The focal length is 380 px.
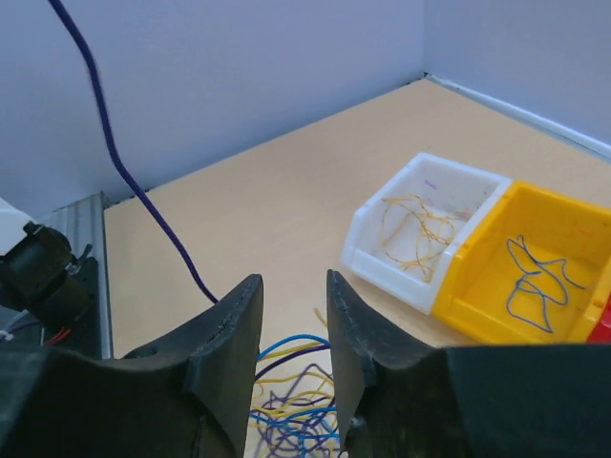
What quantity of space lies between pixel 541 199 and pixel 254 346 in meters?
0.414

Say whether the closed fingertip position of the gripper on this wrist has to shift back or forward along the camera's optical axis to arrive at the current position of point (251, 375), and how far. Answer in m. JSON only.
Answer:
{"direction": "back", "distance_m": 0.062}

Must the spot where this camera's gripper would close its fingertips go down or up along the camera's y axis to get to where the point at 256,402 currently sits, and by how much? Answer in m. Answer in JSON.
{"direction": "down", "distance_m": 0.024}

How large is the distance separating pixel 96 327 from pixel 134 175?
0.349 m

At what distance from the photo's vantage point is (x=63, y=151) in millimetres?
653

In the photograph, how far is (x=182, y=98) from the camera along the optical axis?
2.236 ft

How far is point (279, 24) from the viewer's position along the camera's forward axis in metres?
0.673

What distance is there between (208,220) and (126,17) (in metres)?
0.338

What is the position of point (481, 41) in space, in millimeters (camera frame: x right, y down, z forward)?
(318, -347, 682)

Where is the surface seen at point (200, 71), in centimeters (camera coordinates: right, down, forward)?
(-18.9, -28.5, 66.6)

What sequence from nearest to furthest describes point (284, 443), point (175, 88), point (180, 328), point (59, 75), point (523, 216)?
point (180, 328) < point (284, 443) < point (523, 216) < point (59, 75) < point (175, 88)

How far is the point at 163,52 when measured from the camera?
0.625 meters

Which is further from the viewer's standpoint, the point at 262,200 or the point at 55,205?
the point at 55,205

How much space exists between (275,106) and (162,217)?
319 millimetres

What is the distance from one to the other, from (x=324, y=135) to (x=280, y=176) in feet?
0.447

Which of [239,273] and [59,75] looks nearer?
[239,273]

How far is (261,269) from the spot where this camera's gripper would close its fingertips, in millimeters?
360

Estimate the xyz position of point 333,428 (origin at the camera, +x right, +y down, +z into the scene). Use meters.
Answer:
(0.004, 0.033, 0.062)

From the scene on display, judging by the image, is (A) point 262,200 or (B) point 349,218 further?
(A) point 262,200

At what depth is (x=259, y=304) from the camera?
106 millimetres

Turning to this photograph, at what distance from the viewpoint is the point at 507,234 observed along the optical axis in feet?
1.432

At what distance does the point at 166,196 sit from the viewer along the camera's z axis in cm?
67.3

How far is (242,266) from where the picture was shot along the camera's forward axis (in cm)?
51.4

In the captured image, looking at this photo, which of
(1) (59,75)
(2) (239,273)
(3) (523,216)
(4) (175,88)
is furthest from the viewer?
(4) (175,88)

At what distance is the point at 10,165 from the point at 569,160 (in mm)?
890

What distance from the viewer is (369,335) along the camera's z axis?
84 millimetres

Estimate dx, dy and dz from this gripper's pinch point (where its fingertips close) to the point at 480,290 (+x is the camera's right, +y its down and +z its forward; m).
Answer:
(0.196, 0.046, 0.263)
